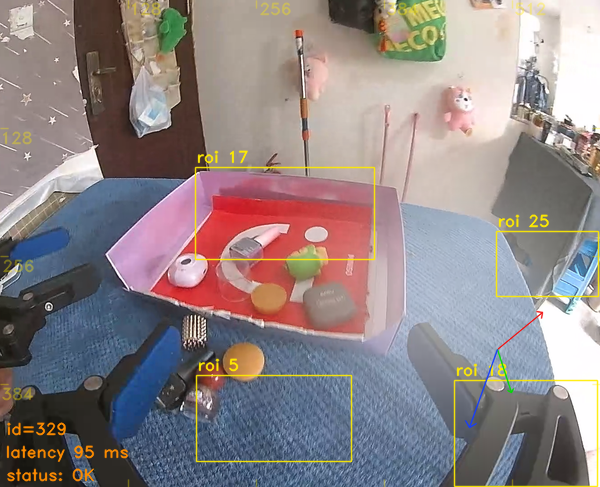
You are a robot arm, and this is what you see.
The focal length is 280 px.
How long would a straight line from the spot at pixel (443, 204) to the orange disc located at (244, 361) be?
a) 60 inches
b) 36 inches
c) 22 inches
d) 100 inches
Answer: a) 60 inches
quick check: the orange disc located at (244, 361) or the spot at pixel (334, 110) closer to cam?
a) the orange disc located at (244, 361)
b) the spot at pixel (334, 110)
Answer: a) the orange disc located at (244, 361)
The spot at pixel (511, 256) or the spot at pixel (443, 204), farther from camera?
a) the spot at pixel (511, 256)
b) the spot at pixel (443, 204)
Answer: b) the spot at pixel (443, 204)
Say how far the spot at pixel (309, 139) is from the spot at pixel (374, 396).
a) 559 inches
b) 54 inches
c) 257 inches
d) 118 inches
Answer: b) 54 inches
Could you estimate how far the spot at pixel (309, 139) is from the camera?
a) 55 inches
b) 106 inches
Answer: a) 55 inches
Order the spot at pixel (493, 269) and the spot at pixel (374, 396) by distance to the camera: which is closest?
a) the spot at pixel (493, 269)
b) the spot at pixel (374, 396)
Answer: b) the spot at pixel (374, 396)
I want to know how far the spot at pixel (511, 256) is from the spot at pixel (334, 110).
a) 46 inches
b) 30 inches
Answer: a) 46 inches
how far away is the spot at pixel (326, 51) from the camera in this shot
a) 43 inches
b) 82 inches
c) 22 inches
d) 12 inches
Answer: a) 43 inches
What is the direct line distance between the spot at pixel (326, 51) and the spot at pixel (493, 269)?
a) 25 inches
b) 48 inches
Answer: b) 48 inches
